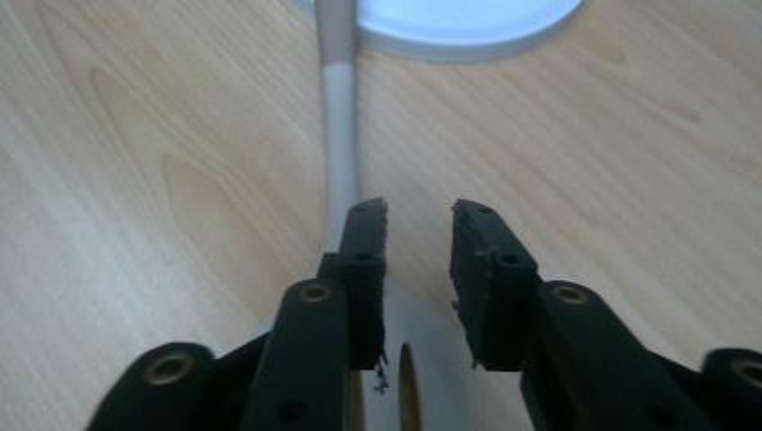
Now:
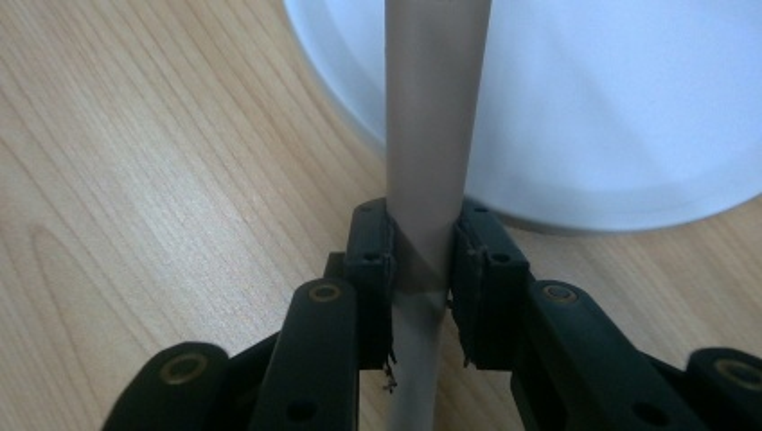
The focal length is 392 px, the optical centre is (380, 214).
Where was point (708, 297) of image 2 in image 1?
[540, 92]
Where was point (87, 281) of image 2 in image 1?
[130, 98]
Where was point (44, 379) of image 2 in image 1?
[100, 155]
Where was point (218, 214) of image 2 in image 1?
[219, 59]
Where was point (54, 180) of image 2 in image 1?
[106, 44]
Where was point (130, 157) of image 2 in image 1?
[158, 30]
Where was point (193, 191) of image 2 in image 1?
[202, 47]
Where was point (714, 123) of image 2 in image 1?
out of view
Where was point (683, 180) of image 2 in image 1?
[507, 22]
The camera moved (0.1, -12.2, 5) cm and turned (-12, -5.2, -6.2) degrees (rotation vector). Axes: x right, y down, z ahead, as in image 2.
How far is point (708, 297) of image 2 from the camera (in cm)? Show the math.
In image 1: (540, 92)
Lens distortion: small
Without the rotation = (540, 92) rotated by (12, 5.2, 6.2) degrees = (620, 9)
Parallax in y = 9 - 297 = -288 px
Pixels from centre = 9 - 214 = -205 px
Depth = (focal length * move down - pixels from centre * move ahead) / parallax = (392 * (-12.2) - (-205) * 5) / (-288) = (-4782.4 - (-1025)) / (-288) = -3757.4 / (-288) = 13.0 cm
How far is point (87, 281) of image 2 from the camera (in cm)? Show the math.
In image 1: (130, 98)
Lens distortion: small
Without the rotation = (130, 98) rotated by (12, 5.2, 6.2) degrees = (176, -16)
Parallax in y = -16 - 281 = -297 px
Pixels from centre = -16 - 214 = -230 px
Depth = (focal length * move down - pixels from centre * move ahead) / parallax = (392 * (-12.2) - (-230) * 5) / (-297) = (-4782.4 - (-1150)) / (-297) = -3632.4 / (-297) = 12.2 cm
